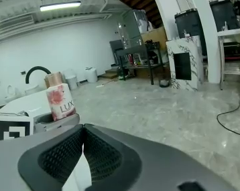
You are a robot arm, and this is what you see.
Question: Where along the depth axis is the spot at pixel column 147, row 75, counting from the camera?
Answer: Looks like 9 ft.

Question: From where this photo was taken, how far away is the spot at pixel column 127, row 42?
Answer: Roughly 15 ft from the viewpoint.

Question: Q: distance between the bottle @ column 60, row 100 and the spot at pixel column 127, row 42?
Answer: Estimated: 16 ft.

Question: The spot at pixel column 108, row 22 is how far from the camera?
Answer: It's about 13 ft away.

Question: Give me the depth of the spot at pixel column 111, row 50.
Answer: That's 14 ft.

Question: Ranking the spot at pixel column 7, row 50 and the bottle @ column 60, row 100 by distance from the camera, which comes out farther?
Answer: I'd go with the spot at pixel column 7, row 50.

